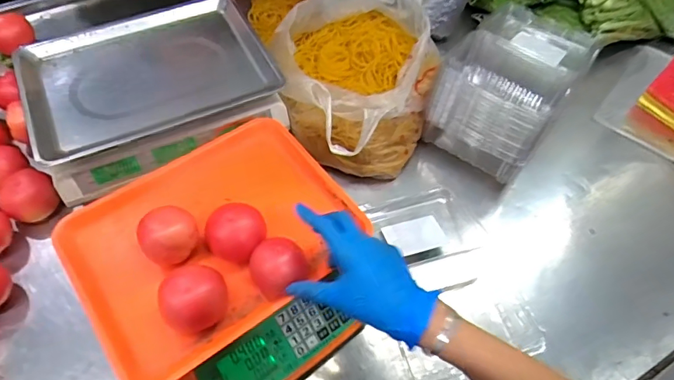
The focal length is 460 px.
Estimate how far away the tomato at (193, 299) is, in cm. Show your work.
Edge pixels: (157, 298), (228, 298)
Real size: about 7.0 cm
Size in pixels = 228 - 157 = 71 px
Depth = focal length * real size / size in pixels = 460 * 7.0 / 71 = 45.4 cm
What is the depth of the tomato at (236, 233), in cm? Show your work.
Edge pixels: (204, 233), (266, 233)
Real size: about 6.7 cm
Size in pixels = 266 - 204 = 62 px
Depth = focal length * real size / size in pixels = 460 * 6.7 / 62 = 49.7 cm
